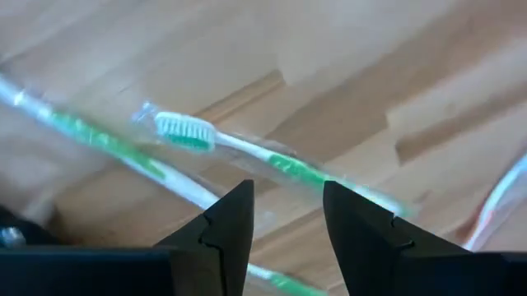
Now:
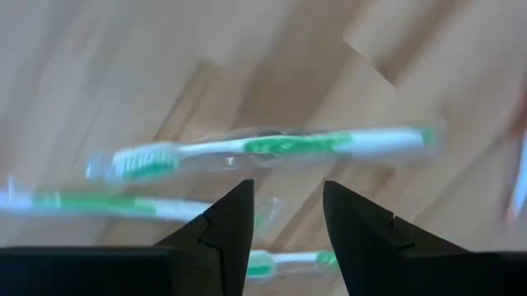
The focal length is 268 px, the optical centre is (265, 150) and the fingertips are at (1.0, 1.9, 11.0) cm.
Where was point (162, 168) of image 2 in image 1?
[200, 145]
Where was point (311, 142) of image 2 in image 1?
[320, 179]
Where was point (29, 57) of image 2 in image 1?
out of view
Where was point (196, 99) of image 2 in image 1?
[253, 99]
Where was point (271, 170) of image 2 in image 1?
[278, 186]
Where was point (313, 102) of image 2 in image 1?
[338, 148]
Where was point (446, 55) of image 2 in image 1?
[445, 159]
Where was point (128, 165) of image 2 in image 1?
[172, 129]
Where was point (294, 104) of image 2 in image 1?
[323, 143]
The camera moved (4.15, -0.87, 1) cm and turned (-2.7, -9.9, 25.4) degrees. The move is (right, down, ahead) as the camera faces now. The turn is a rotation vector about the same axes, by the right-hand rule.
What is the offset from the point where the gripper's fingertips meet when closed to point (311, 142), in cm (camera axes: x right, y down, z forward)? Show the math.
Same point in image 1: (320, 179)
Lens distortion: small
Without the rotation = (320, 179) rotated by (2.7, 9.9, -25.4) degrees = (374, 130)
Shift in x = 374 - 311 = 63 px
Pixels from centre = 374 - 265 = 109 px
Depth = (focal length × move right - pixels from centre × move ahead) / shift = (268 × 4.15 - 109 × 1) / 63 = (1112.2 - 109) / 63 = 1003.2 / 63 = 15.9 cm
Right of the camera = (x - centre x) × depth / focal length = (311 - 265) × 15.9 / 268 = 2.7 cm
Down from the camera = (y - centre y) × depth / focal length = (142 - 150) × 15.9 / 268 = -0.5 cm
From the fingertips = (right, down, depth) - fingertips = (2.7, -0.5, 15.9) - (1.0, 1.9, 11.0) = (1.7, -2.4, 4.9) cm
Would closing now pinch that exact spot? no
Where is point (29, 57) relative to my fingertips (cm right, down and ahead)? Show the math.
Same point in image 1: out of view, so can't triangulate
Depth ≈ 11.9 cm
Right of the camera = (x - centre x) × depth / focal length = (29 - 265) × 11.9 / 268 = -10.5 cm
Down from the camera = (y - centre y) × depth / focal length = (57 - 150) × 11.9 / 268 = -4.1 cm
From the fingertips = (right, down, depth) - fingertips = (-10.5, -4.1, 11.9) - (1.0, 1.9, 11.0) = (-11.5, -6.0, 0.9) cm
Would closing now pinch that exact spot? no
